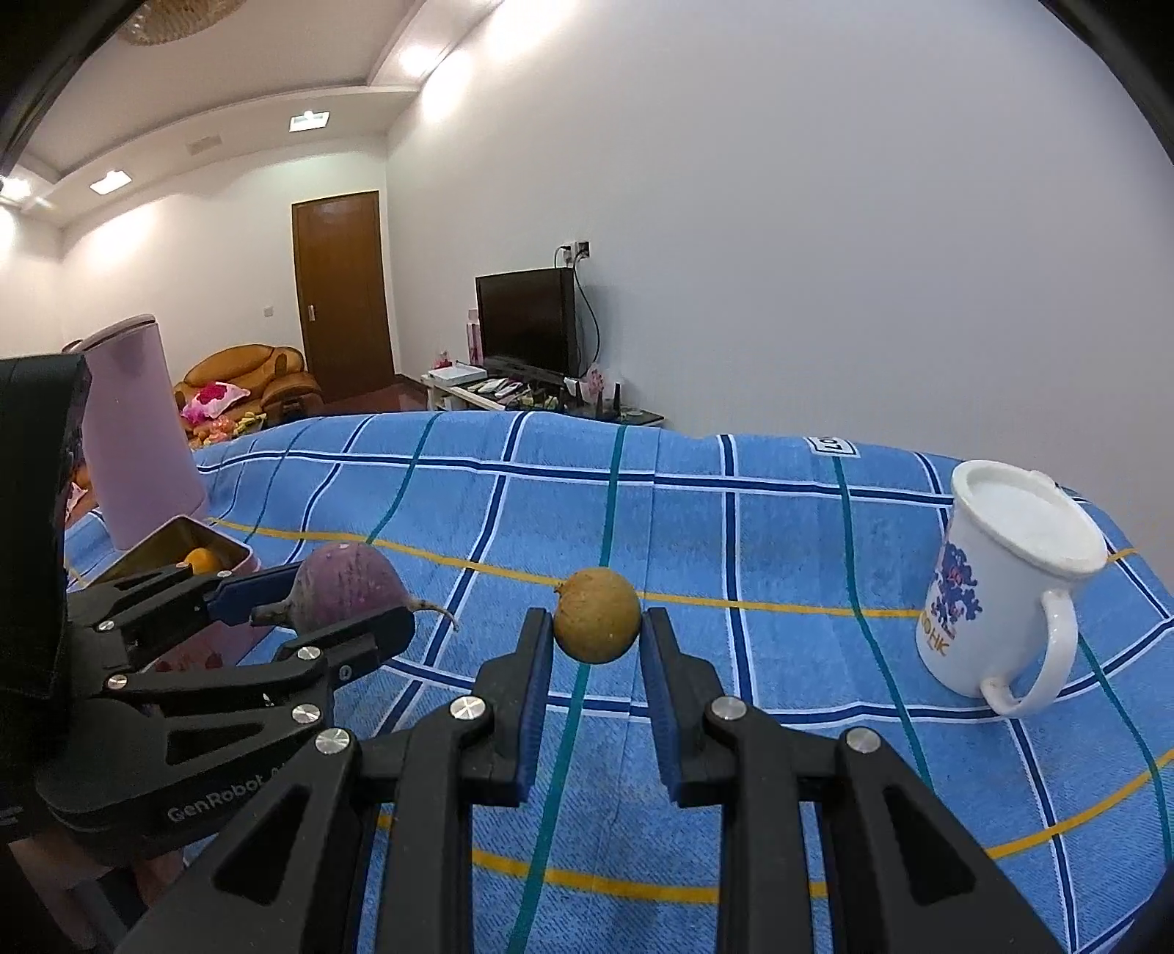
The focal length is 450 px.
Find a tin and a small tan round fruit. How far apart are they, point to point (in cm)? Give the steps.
Tin: at (221, 547), depth ≈ 24.0 cm
Small tan round fruit: at (596, 615), depth ≈ 11.3 cm
Offset in the image plane ≈ 26.7 cm
Depth offset = 24.0 − 11.3 = 12.7 cm
Distance = √(offset in the image plane² + depth offset²) = √(26.7² + 12.7²) = 29.6 cm
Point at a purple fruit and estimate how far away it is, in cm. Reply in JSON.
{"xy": [349, 580], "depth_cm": 13.8}
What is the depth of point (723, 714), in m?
0.07
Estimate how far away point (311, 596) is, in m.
0.13
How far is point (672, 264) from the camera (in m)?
1.30
